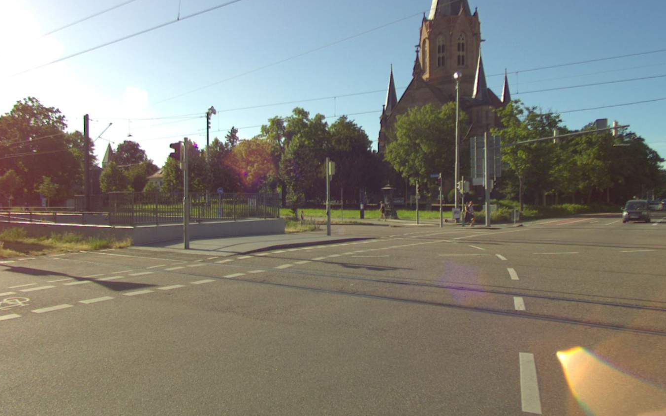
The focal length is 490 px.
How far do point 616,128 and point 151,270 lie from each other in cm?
2951

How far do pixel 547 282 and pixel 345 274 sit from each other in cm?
360

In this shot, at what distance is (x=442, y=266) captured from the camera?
10.6 meters

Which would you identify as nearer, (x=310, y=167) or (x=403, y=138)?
(x=310, y=167)

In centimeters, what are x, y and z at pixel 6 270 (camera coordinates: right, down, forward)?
(-731, 137, 1044)

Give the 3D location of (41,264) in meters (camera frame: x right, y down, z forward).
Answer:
(-7.18, 1.36, 11.57)

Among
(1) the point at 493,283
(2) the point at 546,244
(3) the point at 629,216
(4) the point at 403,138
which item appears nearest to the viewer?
(1) the point at 493,283

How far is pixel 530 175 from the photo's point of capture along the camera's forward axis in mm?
61385

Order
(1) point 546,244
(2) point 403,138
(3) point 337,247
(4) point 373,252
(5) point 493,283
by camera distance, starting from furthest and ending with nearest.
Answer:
(2) point 403,138
(1) point 546,244
(3) point 337,247
(4) point 373,252
(5) point 493,283

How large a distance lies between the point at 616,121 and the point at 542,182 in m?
31.6

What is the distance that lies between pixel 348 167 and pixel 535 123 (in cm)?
3170

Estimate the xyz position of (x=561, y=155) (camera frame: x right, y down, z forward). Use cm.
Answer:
(2643, -599, 5949)

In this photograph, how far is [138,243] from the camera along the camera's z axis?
1592 cm

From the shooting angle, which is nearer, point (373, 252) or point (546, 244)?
point (373, 252)

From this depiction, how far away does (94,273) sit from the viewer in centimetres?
1000

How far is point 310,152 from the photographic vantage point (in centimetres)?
4301

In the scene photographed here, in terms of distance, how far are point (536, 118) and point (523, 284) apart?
4837 centimetres

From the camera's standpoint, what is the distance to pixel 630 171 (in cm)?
7939

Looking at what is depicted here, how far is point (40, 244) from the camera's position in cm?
1652

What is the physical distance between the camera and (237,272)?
32.9ft

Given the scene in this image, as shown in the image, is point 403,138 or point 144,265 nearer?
point 144,265

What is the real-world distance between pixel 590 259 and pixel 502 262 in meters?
2.41

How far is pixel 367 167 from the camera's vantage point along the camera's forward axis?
80.0m
